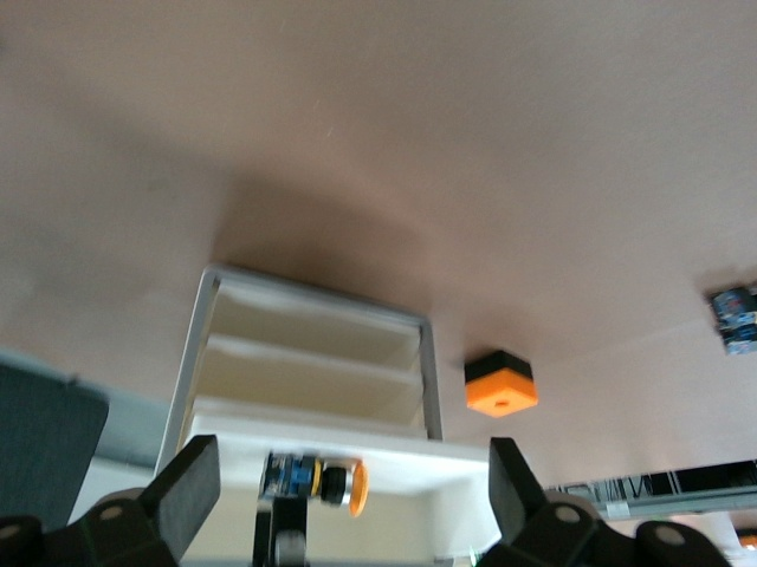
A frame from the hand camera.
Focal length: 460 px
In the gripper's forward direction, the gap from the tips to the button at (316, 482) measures 20 centimeters.
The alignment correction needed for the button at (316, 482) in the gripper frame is 4 centimeters to the left and 12 centimeters down.
